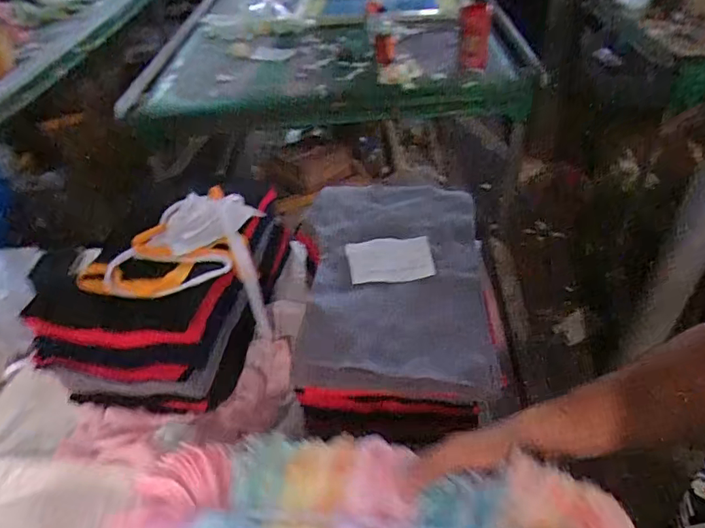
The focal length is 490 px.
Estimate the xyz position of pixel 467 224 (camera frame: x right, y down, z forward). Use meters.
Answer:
(0.160, -0.055, 0.676)

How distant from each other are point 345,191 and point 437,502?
47.0cm

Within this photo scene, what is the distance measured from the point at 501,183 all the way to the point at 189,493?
1.728 m

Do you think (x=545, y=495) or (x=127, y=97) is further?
(x=127, y=97)

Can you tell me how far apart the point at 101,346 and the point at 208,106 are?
1.178m

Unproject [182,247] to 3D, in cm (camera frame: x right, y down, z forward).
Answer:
(-22.6, -2.2, 65.0)

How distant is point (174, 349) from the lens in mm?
566

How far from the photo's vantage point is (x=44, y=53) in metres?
1.663

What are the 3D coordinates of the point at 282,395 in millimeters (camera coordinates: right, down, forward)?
(-91, 170, 631)

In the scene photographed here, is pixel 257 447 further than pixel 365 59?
No

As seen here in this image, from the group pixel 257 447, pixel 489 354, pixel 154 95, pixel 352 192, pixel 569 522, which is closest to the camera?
pixel 569 522

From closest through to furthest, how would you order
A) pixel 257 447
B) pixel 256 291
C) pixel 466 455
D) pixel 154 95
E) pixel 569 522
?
pixel 569 522, pixel 466 455, pixel 257 447, pixel 256 291, pixel 154 95

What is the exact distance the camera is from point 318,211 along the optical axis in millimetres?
694

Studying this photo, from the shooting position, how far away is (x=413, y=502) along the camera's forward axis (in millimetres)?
395

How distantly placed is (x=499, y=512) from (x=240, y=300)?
40.3 cm

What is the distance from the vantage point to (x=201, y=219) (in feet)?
2.250

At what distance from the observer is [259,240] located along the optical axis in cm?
71.0

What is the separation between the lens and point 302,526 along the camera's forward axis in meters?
0.393

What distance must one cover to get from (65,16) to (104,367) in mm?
2043

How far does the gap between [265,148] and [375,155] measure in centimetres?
65.8

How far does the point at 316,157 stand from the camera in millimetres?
1990

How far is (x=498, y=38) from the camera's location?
148.1 centimetres

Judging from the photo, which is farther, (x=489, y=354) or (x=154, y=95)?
(x=154, y=95)
